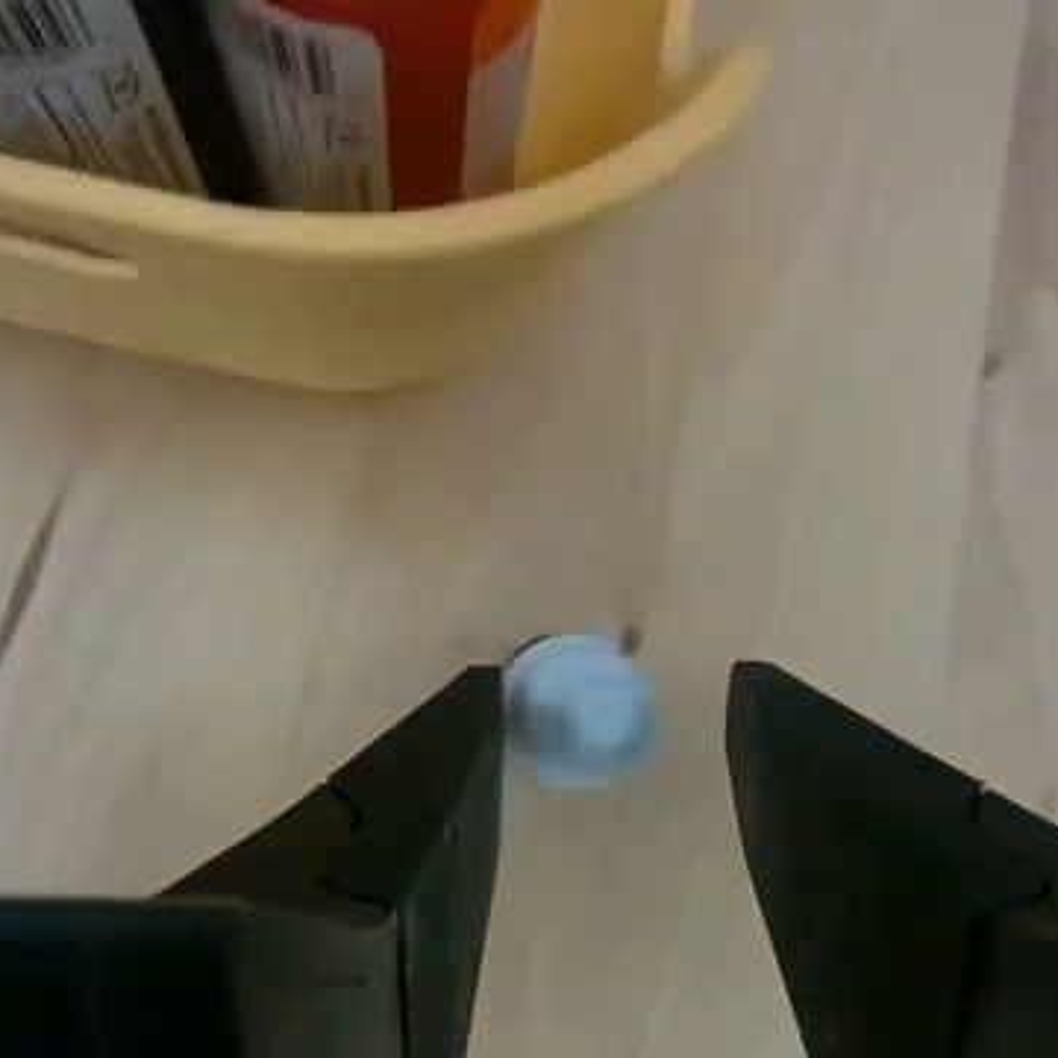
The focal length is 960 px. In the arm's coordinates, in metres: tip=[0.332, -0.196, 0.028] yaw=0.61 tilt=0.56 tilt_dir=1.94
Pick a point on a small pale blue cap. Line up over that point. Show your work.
Small pale blue cap: pixel (574, 709)
Going straight down, the gripper lands at: (570, 706)
Offset right in the picture ≈ 0.000 m
Offset up in the picture ≈ 0.000 m
Picture right, in the arm's axes = (cos(yaw), sin(yaw)) = (cos(0.61), sin(0.61)) = (0.820, 0.573)
Picture up, in the arm's axes = (-sin(yaw), cos(yaw)) = (-0.573, 0.820)
Move = offset right × picture right + offset up × picture up = 0.000 × (0.820, 0.573) + 0.000 × (-0.573, 0.820) = (0.000, 0.000) m
New position = tip + move = (0.332, -0.196) + (0.000, 0.000) = (0.332, -0.196) m
Distance to move = √(0.000² + 0.000²) = 0.000 m
Lined up already (within 0.02 m)? 0.000 < 0.02, so yes
